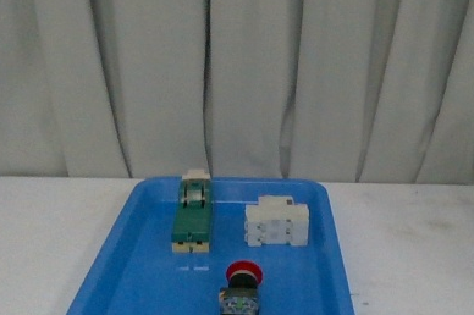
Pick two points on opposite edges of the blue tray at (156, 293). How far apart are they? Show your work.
Physical span ≈ 26.0 cm
Edge pixels: (95, 261), (344, 268)
Span in the image = √((344 − 95)² + (268 − 261)²) = 249 px
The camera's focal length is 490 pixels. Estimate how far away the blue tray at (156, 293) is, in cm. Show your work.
Depth = focal length × physical span ÷ span in the image = 490 × 26.0 ÷ 249 = 51.2 cm
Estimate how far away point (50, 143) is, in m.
0.706
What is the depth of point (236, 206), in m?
0.683
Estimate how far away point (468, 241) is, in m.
0.626
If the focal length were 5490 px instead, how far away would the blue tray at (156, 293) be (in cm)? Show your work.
Depth = focal length × physical span ÷ span in the image = 5490 × 26.0 ÷ 249 = 573.3 cm
